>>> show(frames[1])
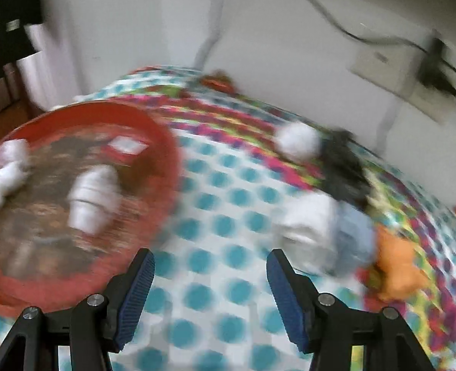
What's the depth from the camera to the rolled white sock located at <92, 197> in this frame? 18.5 centimeters
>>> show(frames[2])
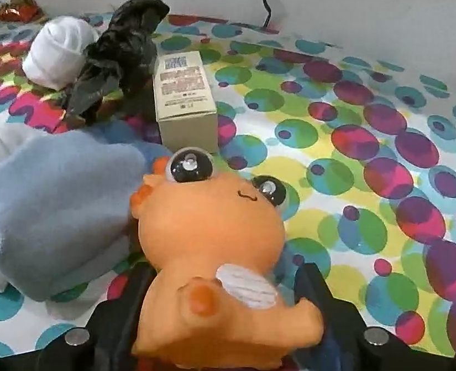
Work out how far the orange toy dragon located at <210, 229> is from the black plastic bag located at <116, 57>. 10.8 centimeters
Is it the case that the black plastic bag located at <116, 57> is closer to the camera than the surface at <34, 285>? Nope
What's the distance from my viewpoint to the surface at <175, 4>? 28.1 centimeters
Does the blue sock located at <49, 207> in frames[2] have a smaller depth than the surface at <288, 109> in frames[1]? Yep
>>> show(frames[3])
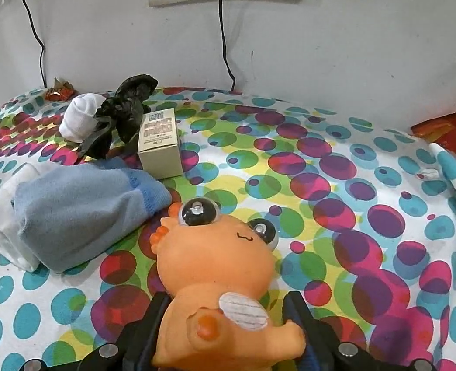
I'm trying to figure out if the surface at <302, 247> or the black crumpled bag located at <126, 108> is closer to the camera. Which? The surface at <302, 247>
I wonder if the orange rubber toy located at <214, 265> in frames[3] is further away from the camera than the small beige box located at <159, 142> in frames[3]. Nope
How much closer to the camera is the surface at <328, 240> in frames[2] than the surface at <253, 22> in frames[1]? 19.0 centimeters
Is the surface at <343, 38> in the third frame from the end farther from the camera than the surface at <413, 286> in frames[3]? Yep
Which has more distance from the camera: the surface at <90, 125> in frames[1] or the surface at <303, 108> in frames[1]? The surface at <303, 108> in frames[1]
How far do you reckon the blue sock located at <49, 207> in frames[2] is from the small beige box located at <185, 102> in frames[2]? 8.3 centimeters
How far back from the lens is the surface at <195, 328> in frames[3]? 6.5 centimeters
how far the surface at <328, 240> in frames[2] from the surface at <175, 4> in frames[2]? 25.3 centimeters
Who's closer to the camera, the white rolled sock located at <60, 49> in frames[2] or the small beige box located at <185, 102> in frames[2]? The small beige box
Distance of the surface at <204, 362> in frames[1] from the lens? 13.9 centimeters
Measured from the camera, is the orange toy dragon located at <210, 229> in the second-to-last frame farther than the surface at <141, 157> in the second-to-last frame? Nope
